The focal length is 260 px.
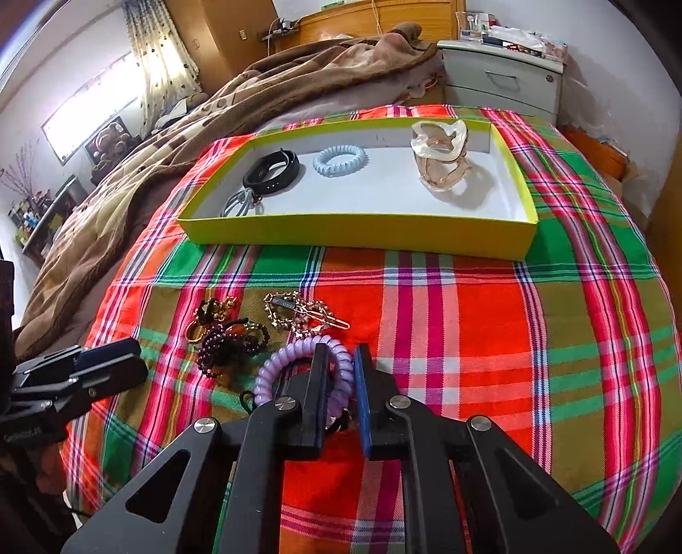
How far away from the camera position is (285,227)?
0.169m

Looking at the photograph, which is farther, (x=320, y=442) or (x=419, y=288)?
(x=419, y=288)

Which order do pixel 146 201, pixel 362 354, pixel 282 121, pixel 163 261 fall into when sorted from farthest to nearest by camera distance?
1. pixel 282 121
2. pixel 146 201
3. pixel 163 261
4. pixel 362 354

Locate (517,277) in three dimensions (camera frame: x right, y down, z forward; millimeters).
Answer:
(108, -5, 133)

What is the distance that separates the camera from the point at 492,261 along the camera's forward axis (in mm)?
143

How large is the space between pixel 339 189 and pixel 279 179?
6.0 cm

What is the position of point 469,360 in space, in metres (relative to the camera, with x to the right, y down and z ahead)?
(0.065, 0.037, 0.117)

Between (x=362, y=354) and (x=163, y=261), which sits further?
(x=163, y=261)

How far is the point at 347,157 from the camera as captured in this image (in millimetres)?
244

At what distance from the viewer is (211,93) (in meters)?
1.639

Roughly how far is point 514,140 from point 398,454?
316 mm

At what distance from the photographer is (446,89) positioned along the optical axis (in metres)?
0.637

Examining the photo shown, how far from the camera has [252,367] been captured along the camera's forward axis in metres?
0.141

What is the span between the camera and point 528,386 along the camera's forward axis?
0.328 feet

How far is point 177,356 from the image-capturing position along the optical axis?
15.9cm

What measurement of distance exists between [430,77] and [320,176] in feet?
2.653

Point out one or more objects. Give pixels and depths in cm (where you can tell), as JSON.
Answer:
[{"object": "plaid cloth", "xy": [469, 324], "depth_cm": 12.7}, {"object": "lilac coil hair tie", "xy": [277, 371]}, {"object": "pale blue coil tie", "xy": [340, 159]}, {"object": "gold-and-black clip", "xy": [209, 313], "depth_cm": 16.1}, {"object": "dark beaded bracelet", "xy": [222, 341]}, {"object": "grey hair tie", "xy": [241, 200]}]

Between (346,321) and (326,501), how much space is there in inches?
3.83
